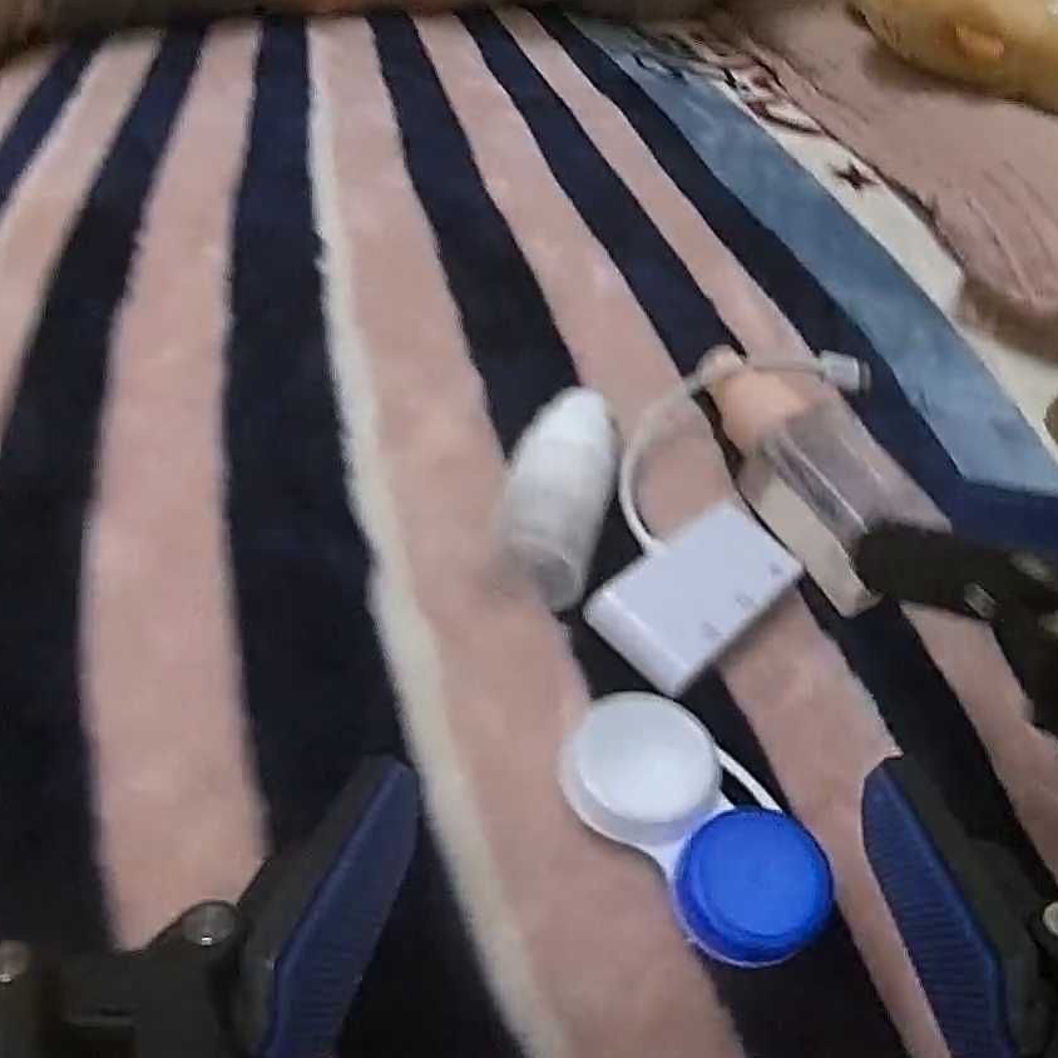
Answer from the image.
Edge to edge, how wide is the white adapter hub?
3.0 cm
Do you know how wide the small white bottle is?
2.5 cm
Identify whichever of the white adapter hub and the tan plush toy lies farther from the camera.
the tan plush toy
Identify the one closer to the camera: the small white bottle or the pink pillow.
the small white bottle
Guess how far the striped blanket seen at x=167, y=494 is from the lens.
15.9 cm
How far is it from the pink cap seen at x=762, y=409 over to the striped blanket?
16.1 cm
